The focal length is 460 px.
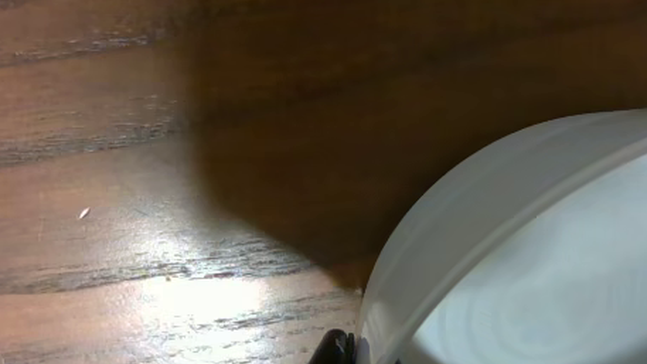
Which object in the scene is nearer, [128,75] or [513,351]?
[128,75]

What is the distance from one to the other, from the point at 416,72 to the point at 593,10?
0.039 meters

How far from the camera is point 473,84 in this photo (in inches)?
3.74

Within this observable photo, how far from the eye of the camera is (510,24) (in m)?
0.091

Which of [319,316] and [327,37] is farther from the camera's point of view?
[319,316]

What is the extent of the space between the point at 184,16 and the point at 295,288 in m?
0.063

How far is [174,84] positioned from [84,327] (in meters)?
0.061

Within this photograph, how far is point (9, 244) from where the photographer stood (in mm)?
100

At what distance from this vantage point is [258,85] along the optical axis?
92mm

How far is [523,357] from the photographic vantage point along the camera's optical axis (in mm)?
112

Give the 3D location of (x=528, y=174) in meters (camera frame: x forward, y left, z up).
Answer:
(0.096, -0.044, 0.002)

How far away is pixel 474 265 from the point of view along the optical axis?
0.097 metres

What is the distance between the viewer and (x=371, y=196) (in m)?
0.102

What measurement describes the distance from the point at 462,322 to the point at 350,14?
7.4 cm

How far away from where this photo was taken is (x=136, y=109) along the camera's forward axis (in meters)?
0.093

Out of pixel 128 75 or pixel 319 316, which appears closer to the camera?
pixel 128 75

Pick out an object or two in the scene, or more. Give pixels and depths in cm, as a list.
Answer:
- translucent white bowl [582,272]: 10.5 cm

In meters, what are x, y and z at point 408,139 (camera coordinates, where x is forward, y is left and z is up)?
(0.098, -0.018, 0.009)
